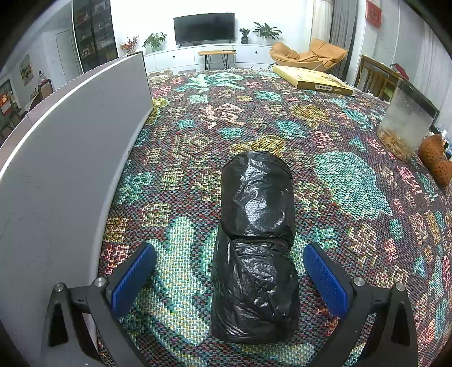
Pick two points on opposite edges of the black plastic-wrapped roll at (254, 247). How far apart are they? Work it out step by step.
Real size ≈ 3.9 cm
Edges: (214, 247), (291, 248)
Size in pixels = √((291 - 214)² + (248 - 247)²) = 77 px
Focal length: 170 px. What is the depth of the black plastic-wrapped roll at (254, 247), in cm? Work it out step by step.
Depth = focal length · real size / size in pixels = 170 · 3.9 / 77 = 8.6 cm
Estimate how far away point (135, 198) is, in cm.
13.7
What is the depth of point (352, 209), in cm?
13.0
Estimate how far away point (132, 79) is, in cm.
15.4
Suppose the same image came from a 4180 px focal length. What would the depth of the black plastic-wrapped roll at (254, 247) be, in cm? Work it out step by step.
Depth = focal length · real size / size in pixels = 4180 · 3.9 / 77 = 211.7 cm
